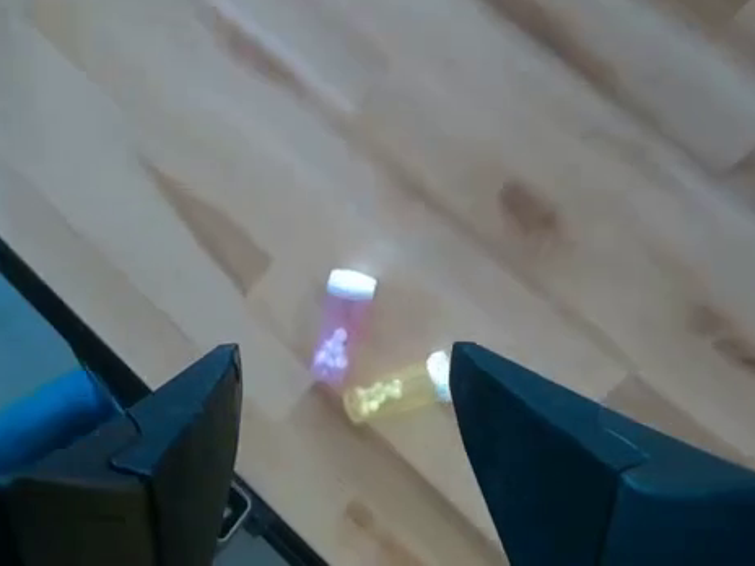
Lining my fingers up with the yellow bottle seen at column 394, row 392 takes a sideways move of 4 cm to the right.
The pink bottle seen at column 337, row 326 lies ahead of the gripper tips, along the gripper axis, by 19 cm.
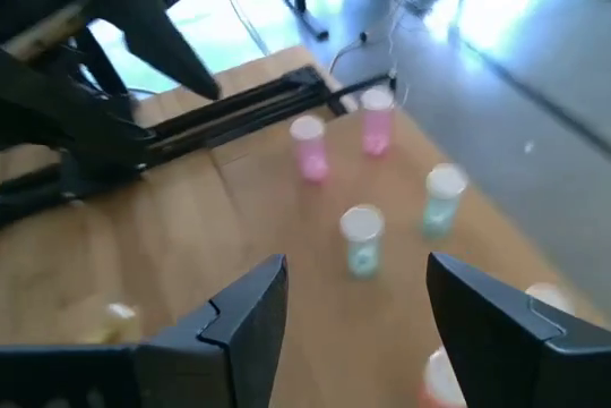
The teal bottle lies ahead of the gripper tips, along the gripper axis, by 12 cm.
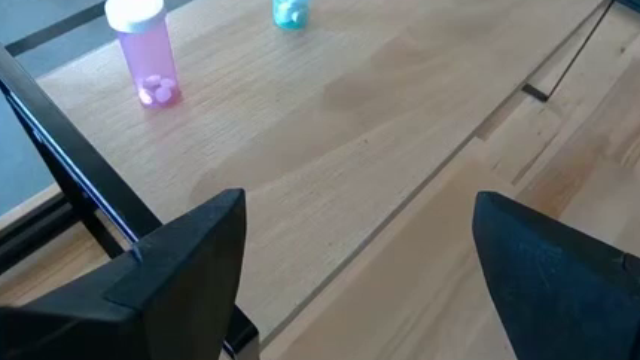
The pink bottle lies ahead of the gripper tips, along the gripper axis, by 14 cm.
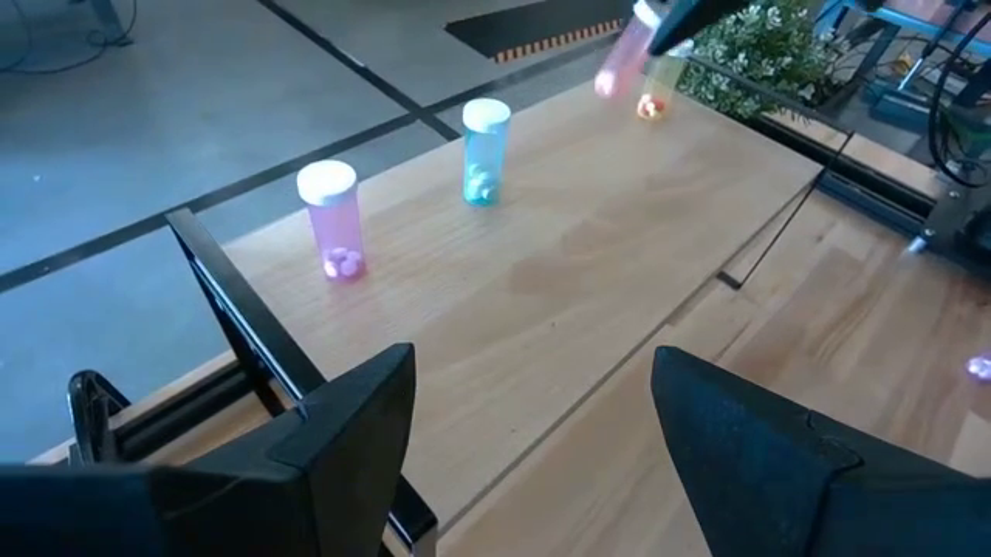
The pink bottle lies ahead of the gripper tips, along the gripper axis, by 14 cm.
